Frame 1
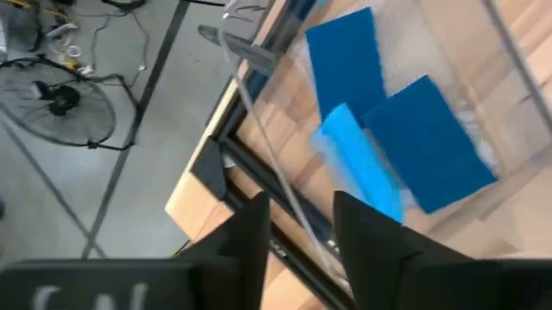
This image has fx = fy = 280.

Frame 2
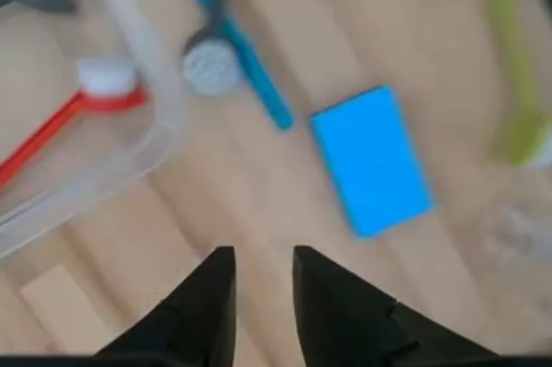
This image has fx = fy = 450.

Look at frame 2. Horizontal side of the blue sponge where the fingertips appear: left
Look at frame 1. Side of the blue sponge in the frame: right.
